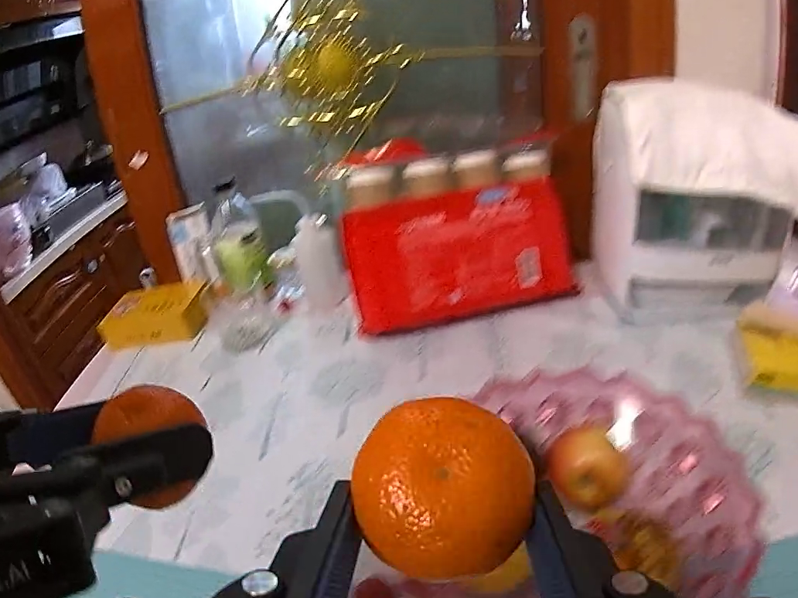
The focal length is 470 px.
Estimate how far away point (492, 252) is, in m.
0.559
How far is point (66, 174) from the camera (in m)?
1.405
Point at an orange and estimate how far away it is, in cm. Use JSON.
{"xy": [442, 477], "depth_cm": 9.9}
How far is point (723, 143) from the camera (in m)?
0.406
